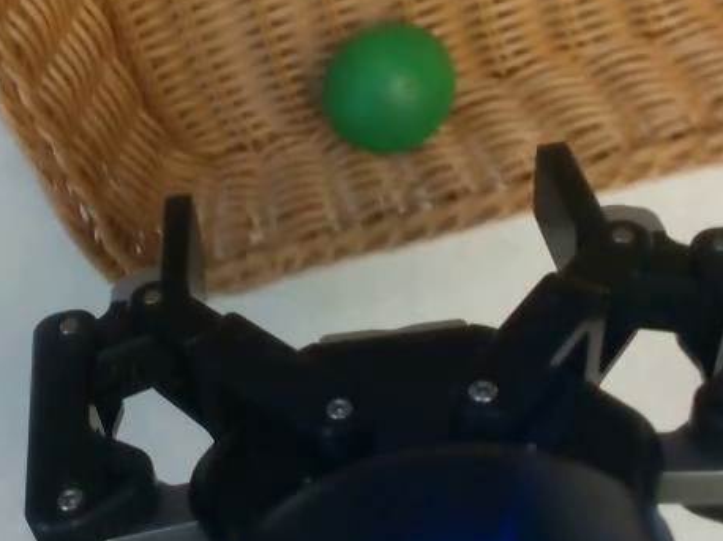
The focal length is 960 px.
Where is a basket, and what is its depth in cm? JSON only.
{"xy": [149, 57], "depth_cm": 34.5}
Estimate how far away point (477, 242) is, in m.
0.40
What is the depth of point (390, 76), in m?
0.31
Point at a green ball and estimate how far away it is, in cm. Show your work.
Location: (392, 78)
Edges: (324, 89), (455, 89)
Span in the image = 455 - 324 = 131 px
Real span ≈ 4.3 cm
Distance = focal length · real span / span in the image = 960 · 4.3 / 131 = 31.5 cm
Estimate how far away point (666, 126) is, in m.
0.31
